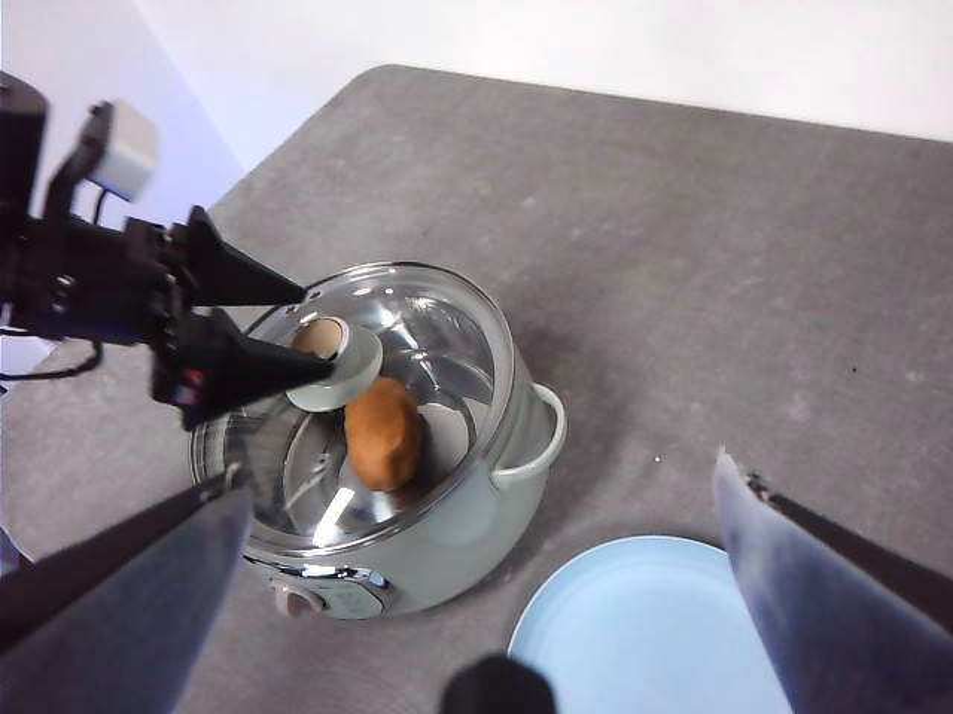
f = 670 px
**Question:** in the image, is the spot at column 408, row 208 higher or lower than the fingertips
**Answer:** Higher

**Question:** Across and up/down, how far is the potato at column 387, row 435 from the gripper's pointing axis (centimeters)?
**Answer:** Left by 7 centimeters; down by 15 centimeters

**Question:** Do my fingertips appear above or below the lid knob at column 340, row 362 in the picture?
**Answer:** Below

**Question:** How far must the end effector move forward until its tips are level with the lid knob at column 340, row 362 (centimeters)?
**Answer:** 31 centimeters

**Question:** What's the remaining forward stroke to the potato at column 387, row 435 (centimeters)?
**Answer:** 31 centimeters

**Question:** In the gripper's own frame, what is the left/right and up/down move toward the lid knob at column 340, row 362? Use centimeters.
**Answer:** Left by 10 centimeters; down by 10 centimeters

